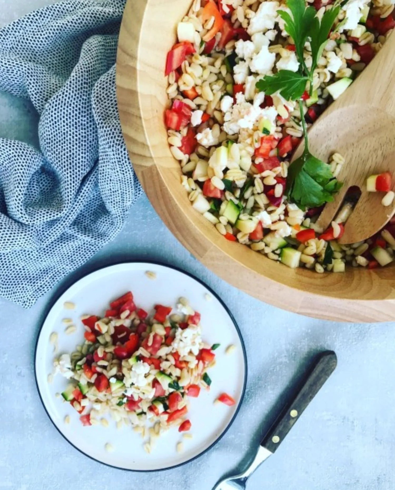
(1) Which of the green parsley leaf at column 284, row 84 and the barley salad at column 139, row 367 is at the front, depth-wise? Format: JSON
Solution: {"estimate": "green parsley leaf"}
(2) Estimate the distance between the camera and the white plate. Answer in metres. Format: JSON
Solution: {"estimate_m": 0.798}
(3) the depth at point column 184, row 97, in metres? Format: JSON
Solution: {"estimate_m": 0.667}
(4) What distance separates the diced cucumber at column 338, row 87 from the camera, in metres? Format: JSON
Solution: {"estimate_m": 0.650}
